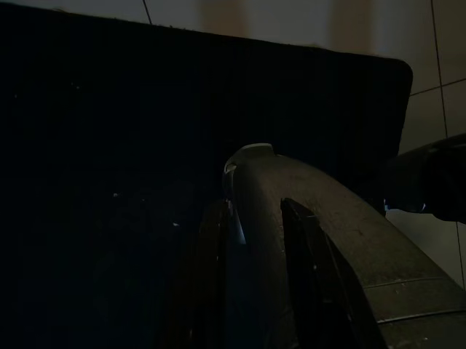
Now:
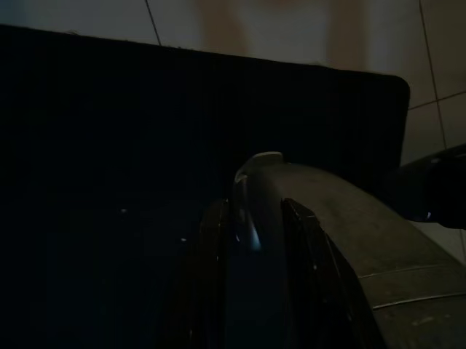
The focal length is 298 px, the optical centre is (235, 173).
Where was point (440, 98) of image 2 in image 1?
[444, 84]
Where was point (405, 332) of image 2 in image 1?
on the gripper
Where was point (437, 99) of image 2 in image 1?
[442, 85]
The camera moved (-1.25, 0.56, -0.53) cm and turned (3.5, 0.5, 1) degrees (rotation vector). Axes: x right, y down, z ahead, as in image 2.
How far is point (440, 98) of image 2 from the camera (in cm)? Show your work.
In image 1: (444, 84)
Lens distortion: small
Corrected for the turn = (444, 84) rotated by (-3.5, -0.5, -1) degrees = (435, 100)
Shift in x = 435 − 440 = -5 px, too small to triangulate
Estimated depth ≈ 65.3 cm
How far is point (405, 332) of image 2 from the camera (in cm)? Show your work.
In image 1: it moves with the camera, so can't triangulate
Estimated depth ≈ 8.7 cm
